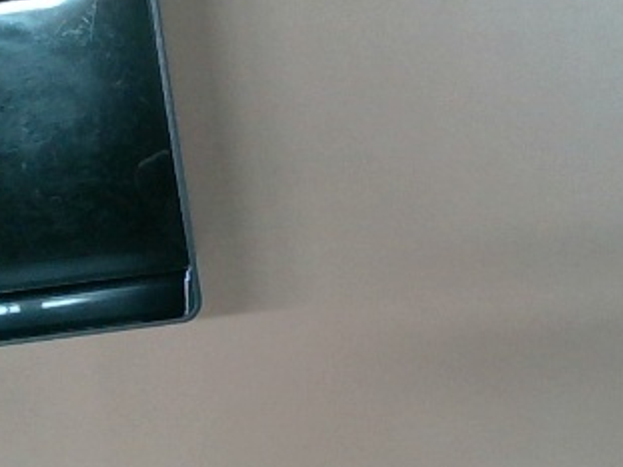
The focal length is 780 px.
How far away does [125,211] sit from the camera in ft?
1.885

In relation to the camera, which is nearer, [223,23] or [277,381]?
[223,23]

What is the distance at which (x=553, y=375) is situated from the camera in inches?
24.78

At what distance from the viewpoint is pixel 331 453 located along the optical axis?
628 millimetres

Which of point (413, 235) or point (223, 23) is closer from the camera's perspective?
point (223, 23)

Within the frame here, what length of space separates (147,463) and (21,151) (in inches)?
10.44

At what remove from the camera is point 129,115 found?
1.839ft

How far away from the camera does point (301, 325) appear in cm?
60.4

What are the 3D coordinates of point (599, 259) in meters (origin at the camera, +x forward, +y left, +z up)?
(0.613, -0.222, -0.020)

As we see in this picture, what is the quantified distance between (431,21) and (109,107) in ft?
0.796

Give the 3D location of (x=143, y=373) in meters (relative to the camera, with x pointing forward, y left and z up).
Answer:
(0.601, 0.132, -0.110)

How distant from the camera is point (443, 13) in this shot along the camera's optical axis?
0.566 m

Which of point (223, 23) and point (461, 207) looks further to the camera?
point (461, 207)

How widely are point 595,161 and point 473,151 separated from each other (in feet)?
0.309

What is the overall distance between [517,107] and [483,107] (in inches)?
1.01

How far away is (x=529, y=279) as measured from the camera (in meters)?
0.612

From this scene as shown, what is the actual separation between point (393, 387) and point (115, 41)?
1.114ft

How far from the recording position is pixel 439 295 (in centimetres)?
60.8

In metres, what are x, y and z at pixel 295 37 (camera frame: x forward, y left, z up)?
(0.560, 0.012, 0.142)

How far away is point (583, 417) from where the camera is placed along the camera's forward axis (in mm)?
639

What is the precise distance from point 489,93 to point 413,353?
0.208 m
